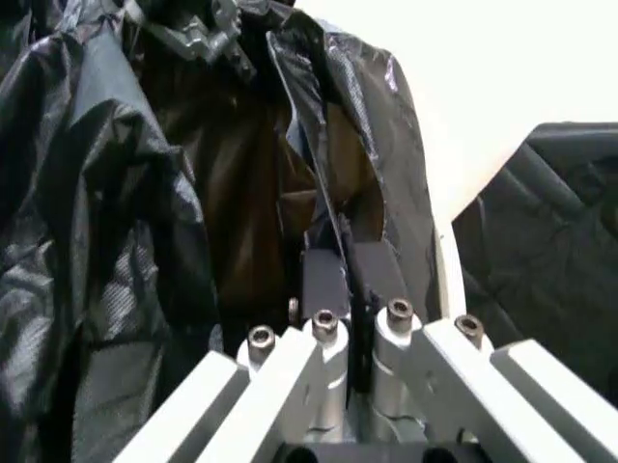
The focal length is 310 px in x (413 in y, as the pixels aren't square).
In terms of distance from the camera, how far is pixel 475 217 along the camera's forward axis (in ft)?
1.172

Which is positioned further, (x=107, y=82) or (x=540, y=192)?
(x=540, y=192)

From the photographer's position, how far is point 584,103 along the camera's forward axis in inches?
13.25

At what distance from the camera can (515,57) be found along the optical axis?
0.380 metres

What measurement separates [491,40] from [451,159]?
12.1 centimetres

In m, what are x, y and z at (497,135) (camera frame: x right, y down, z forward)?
(0.249, -0.093, 0.396)

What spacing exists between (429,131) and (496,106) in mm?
89

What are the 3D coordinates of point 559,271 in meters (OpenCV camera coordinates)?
(0.282, 0.033, 0.338)

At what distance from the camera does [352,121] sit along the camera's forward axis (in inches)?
5.74

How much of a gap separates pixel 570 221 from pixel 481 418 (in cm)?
36.1

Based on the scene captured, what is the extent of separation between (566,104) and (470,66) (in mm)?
116

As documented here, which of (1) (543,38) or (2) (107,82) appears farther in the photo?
(1) (543,38)

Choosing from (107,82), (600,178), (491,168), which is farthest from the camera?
(491,168)

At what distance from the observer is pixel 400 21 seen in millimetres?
483

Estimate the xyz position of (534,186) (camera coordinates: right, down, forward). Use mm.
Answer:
(243, -36, 323)

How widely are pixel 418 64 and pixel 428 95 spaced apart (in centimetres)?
4.0

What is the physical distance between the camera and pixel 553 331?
34.6cm

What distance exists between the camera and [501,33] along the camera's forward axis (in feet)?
1.275

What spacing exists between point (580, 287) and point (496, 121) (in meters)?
0.174

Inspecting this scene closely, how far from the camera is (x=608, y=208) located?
307 mm

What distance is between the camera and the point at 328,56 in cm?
14.9

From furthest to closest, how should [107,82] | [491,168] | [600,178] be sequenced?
[491,168] → [600,178] → [107,82]
